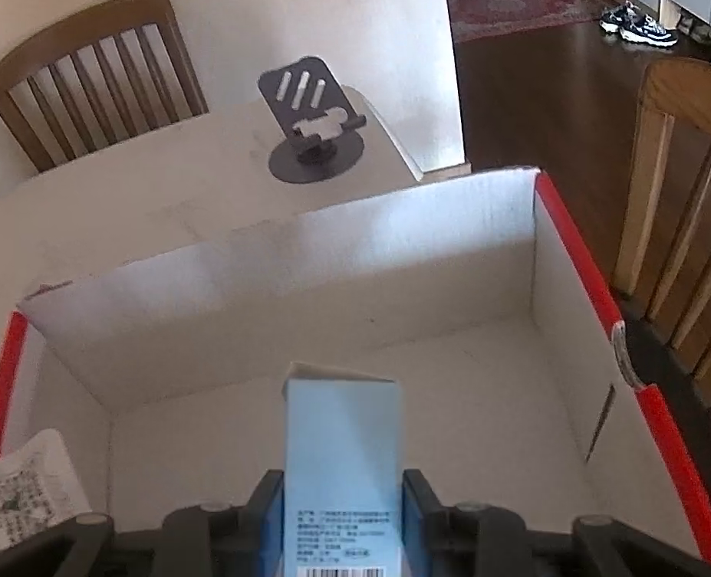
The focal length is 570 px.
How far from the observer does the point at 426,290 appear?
12.01 inches

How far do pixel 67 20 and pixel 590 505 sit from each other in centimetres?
120.6

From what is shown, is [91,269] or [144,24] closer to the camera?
[91,269]

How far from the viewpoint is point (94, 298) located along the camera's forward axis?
0.274m

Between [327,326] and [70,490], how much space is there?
0.183 meters

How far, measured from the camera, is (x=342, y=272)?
0.289 meters

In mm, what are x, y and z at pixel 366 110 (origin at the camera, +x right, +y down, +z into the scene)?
(10, -167, 519)

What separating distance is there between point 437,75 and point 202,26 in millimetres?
557

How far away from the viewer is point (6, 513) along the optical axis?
0.435 feet

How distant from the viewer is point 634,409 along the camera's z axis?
0.607 ft

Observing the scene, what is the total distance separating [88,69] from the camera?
108.5cm

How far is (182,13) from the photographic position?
1068mm

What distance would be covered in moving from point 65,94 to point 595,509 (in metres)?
1.257

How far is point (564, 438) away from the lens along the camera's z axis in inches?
10.88

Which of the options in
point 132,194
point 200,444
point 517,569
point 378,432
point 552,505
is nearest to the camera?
point 517,569

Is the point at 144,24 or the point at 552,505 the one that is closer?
the point at 552,505

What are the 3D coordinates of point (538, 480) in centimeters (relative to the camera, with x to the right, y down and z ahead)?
(9.3, 9.5, 26.5)

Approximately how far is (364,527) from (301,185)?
0.368 metres

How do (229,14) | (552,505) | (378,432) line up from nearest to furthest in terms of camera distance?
1. (378,432)
2. (552,505)
3. (229,14)

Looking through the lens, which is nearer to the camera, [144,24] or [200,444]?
[200,444]

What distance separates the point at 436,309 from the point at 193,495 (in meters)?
0.172

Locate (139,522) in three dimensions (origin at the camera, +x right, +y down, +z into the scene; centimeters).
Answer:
(-12.3, 13.0, 28.8)

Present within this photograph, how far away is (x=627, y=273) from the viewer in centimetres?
69.1
